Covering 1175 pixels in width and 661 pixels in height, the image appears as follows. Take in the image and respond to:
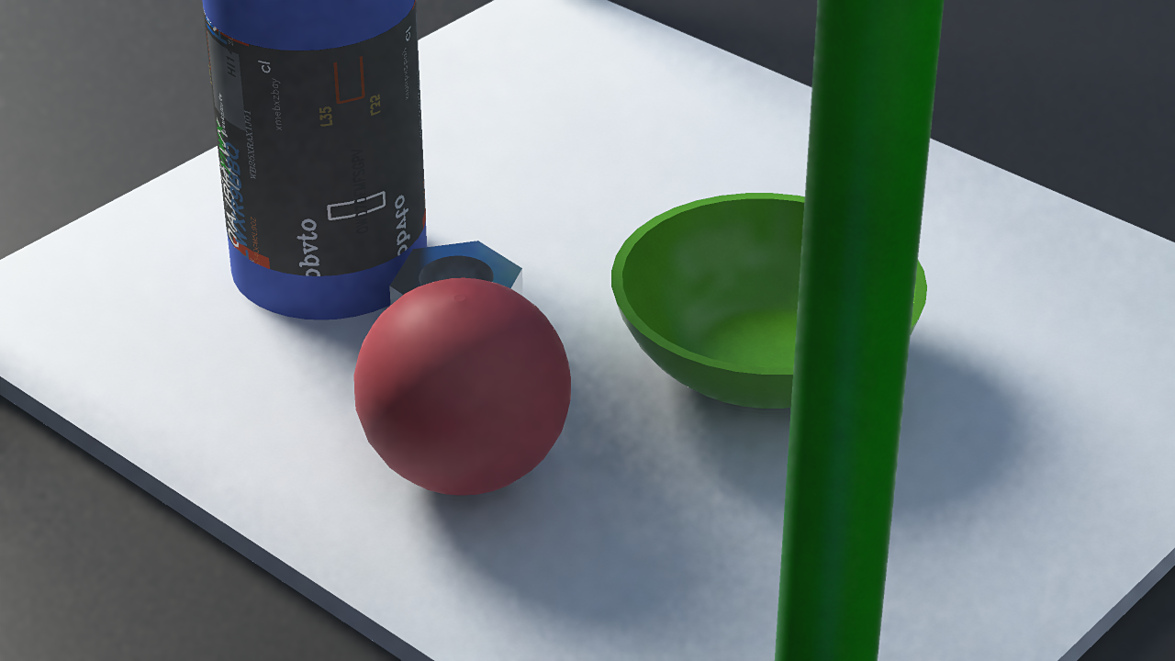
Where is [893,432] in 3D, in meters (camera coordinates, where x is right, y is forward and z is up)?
(0.054, 0.422, -0.018)

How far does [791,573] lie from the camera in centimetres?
44.3

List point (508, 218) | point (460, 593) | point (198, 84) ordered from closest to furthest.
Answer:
1. point (460, 593)
2. point (508, 218)
3. point (198, 84)

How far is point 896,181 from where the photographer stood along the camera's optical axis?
1.272 ft

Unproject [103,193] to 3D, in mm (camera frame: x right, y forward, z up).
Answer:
(-148, 737, 42)

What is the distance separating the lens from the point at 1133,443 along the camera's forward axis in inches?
24.75

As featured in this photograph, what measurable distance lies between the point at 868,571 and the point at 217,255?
311mm

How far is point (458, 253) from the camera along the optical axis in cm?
66.9

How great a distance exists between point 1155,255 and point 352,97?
239 millimetres

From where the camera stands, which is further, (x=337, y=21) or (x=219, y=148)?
(x=219, y=148)

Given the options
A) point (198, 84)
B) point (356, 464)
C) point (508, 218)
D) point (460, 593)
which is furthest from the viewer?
point (198, 84)

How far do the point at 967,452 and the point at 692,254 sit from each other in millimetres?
98

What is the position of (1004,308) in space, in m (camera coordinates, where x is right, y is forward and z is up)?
(0.117, 0.677, 0.006)

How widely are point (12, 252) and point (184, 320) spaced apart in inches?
2.88

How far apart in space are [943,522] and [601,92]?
0.23 metres

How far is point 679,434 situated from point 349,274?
0.10 m

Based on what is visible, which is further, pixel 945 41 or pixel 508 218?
pixel 945 41

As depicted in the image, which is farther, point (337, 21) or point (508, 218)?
point (508, 218)

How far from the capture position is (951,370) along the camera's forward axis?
65.4 cm

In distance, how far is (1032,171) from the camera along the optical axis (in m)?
0.75

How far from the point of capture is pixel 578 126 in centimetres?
75.5

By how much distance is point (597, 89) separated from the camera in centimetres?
77.4

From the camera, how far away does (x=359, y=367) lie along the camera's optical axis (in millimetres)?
594
